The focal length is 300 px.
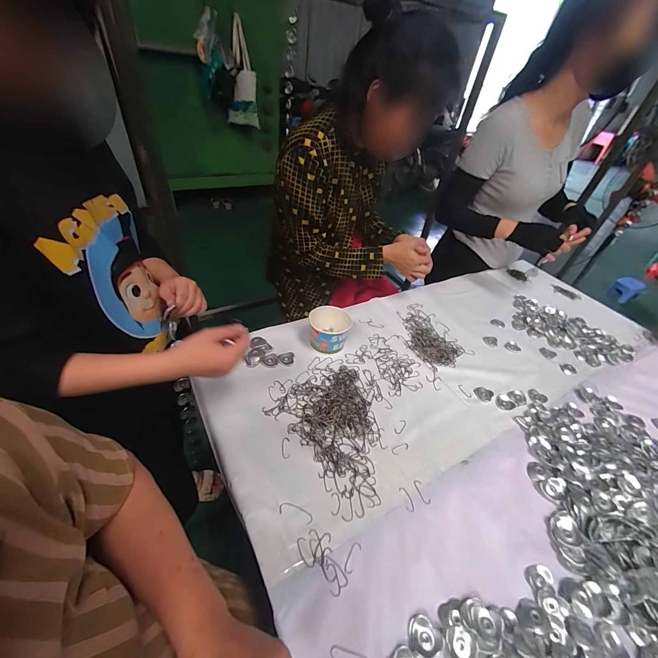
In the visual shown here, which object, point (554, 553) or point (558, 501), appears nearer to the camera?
point (554, 553)

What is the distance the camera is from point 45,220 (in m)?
0.38

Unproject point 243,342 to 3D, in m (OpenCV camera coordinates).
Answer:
(-0.125, 0.020, 0.446)

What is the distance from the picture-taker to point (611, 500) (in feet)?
1.56

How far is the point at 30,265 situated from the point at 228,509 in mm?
1016

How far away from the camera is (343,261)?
2.669ft

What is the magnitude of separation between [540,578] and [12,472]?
1.943 ft

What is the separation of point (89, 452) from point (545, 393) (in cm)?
79.7

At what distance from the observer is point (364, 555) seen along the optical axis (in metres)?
0.41

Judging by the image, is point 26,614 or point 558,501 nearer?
point 26,614

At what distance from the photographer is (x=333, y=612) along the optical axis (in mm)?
367

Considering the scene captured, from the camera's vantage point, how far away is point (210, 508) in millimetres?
1093

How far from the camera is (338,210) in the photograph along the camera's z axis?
81.1cm

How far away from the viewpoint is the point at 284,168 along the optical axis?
0.73 metres

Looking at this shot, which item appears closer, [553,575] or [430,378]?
[553,575]

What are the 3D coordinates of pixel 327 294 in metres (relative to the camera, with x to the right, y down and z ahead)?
(-0.003, -0.107, 0.939)

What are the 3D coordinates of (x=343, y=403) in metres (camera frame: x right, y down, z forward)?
(0.027, 0.142, 0.583)

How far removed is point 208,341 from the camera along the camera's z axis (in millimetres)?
426

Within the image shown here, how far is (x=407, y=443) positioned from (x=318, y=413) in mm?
168

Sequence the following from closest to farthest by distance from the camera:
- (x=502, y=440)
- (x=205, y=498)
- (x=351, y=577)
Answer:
1. (x=351, y=577)
2. (x=502, y=440)
3. (x=205, y=498)

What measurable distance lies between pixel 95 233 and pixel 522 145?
3.191 ft

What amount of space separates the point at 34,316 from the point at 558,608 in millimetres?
757

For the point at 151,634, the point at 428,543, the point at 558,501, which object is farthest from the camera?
the point at 558,501
